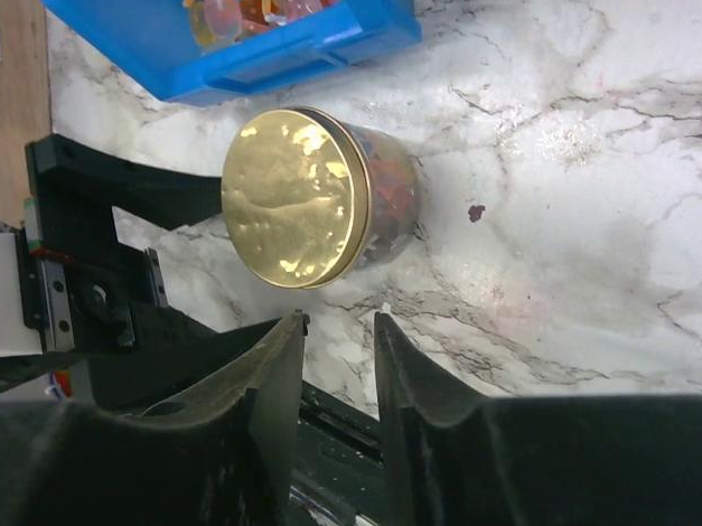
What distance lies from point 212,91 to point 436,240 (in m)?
0.15

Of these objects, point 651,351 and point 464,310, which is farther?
point 464,310

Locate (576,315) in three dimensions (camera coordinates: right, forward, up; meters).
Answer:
(0.105, 0.202, -0.024)

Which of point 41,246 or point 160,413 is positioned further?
point 41,246

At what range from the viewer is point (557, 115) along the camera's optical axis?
19.5 cm

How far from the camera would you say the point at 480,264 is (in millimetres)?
223

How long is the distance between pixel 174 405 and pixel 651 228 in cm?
19.3

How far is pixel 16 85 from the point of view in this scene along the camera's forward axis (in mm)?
437

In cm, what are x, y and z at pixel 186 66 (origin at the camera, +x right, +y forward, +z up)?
(-9.0, 23.8, 10.7)

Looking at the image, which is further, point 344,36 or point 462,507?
point 344,36

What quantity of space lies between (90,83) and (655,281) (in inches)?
17.58

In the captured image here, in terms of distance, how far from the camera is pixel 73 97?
40.7cm

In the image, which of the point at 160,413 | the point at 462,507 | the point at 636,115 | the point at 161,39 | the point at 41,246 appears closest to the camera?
the point at 462,507

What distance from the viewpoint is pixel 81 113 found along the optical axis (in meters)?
0.40

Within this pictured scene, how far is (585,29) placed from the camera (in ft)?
0.60

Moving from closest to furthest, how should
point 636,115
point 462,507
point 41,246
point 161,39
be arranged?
point 462,507 < point 636,115 < point 41,246 < point 161,39

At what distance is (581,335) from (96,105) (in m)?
0.42

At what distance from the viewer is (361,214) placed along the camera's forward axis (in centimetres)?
18.4

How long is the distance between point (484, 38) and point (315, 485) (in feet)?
0.98

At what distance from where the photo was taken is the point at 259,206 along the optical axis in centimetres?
21.0

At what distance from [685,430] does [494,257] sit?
0.636ft

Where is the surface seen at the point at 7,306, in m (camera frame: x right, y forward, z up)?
(-0.147, 0.187, -0.018)

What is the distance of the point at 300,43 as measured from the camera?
19.8 centimetres
